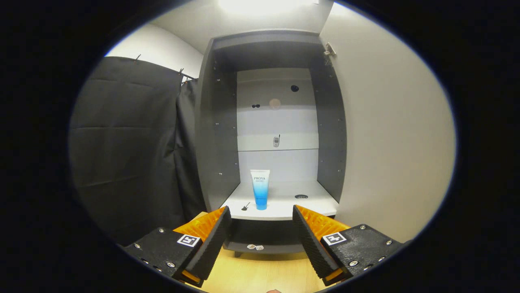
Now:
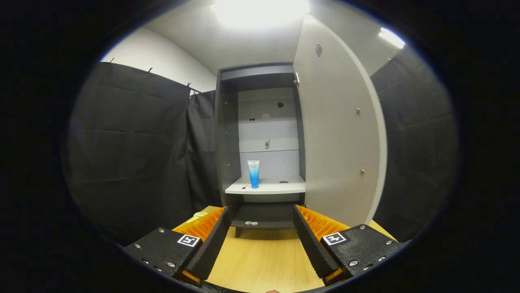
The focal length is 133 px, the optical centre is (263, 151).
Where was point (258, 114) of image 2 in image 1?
[264, 99]
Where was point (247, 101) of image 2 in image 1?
[249, 83]
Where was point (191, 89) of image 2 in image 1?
[183, 76]
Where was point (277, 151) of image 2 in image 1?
[289, 151]
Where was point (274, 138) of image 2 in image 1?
[286, 133]
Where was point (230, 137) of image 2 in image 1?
[223, 130]
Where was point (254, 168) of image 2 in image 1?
[261, 181]
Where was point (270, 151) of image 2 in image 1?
[280, 150]
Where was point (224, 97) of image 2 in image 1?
[216, 72]
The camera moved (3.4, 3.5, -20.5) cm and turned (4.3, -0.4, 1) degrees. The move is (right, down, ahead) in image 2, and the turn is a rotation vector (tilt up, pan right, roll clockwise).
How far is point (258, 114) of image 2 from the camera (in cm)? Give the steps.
Same point in image 1: (264, 99)
Lens distortion: too large to triangulate
Depth by eye ≈ 75.4 cm
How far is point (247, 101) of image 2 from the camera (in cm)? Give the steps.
Same point in image 1: (249, 83)
Lens distortion: too large to triangulate
Depth by eye ≈ 76.3 cm
